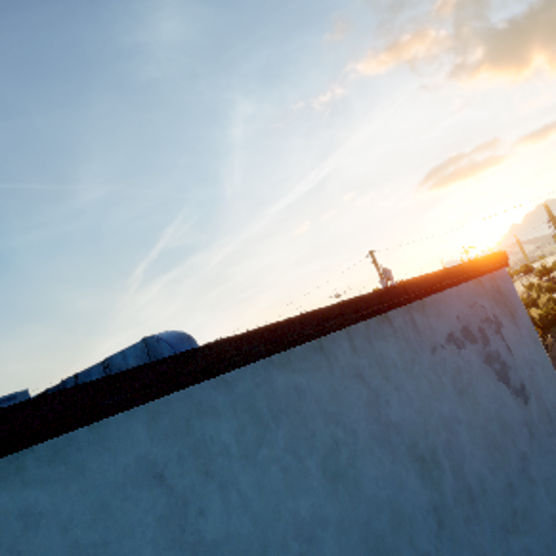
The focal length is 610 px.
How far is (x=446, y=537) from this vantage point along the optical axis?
6.41 metres

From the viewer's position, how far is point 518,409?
8.27 meters

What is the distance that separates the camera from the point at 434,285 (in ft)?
25.5

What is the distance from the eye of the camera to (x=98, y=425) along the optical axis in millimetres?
4334

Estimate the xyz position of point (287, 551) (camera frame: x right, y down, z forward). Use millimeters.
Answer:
(70, 2025, 5079)

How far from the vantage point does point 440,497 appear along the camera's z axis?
6.56 meters

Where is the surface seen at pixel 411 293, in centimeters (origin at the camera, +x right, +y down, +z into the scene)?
(158, 14, 736)

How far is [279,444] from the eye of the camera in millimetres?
5365

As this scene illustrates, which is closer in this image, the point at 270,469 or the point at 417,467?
the point at 270,469

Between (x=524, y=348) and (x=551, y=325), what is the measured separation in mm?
29932

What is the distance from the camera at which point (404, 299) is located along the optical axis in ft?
23.9

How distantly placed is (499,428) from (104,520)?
522cm

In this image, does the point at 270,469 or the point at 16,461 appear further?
the point at 270,469

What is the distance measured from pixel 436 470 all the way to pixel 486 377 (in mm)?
1818

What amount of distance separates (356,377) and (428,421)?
44.7 inches

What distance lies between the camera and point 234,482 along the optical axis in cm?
494

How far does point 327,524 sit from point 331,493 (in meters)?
0.24

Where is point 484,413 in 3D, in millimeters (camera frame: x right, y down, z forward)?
(2452, 1552, 7676)

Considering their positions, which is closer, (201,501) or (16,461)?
(16,461)

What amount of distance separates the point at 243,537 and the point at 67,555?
1351 millimetres

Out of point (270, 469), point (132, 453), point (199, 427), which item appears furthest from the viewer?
point (270, 469)

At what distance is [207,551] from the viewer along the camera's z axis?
4610 mm

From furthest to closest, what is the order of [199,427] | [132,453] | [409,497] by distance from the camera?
[409,497] > [199,427] > [132,453]
